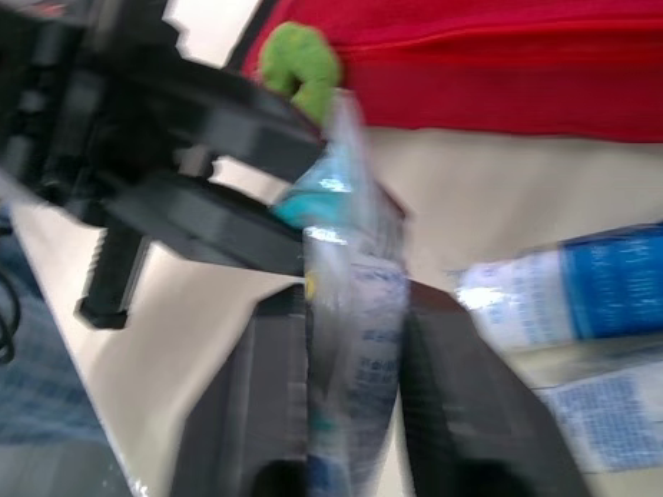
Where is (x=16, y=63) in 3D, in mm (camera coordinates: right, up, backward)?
(-73, 43, -124)

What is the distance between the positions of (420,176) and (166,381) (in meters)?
0.175

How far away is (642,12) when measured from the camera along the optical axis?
0.203m

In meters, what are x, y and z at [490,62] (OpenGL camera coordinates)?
(0.066, 0.077, -0.240)

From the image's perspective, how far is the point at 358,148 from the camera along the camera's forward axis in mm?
85

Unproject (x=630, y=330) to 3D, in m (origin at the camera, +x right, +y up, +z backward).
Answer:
(0.086, -0.024, -0.166)

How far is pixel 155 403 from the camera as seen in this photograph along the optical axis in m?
0.300

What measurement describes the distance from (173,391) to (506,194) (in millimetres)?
195

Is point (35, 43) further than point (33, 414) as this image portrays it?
No

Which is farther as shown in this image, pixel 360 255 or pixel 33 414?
pixel 33 414

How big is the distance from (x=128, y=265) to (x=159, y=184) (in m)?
0.065

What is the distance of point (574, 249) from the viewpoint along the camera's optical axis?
0.574ft

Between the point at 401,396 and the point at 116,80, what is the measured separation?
0.098 meters

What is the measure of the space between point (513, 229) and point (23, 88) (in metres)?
0.167

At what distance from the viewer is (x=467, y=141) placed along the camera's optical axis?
9.52 inches

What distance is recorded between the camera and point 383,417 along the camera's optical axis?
79 mm

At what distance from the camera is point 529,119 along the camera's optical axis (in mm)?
224

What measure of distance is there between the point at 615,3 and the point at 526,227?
0.284ft

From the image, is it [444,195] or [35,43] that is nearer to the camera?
[35,43]

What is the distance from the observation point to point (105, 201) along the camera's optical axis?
0.452 ft

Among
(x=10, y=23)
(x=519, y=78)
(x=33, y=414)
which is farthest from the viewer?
(x=33, y=414)

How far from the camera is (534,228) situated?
0.208 metres

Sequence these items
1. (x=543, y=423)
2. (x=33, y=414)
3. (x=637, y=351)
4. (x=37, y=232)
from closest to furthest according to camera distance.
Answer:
(x=543, y=423)
(x=637, y=351)
(x=37, y=232)
(x=33, y=414)
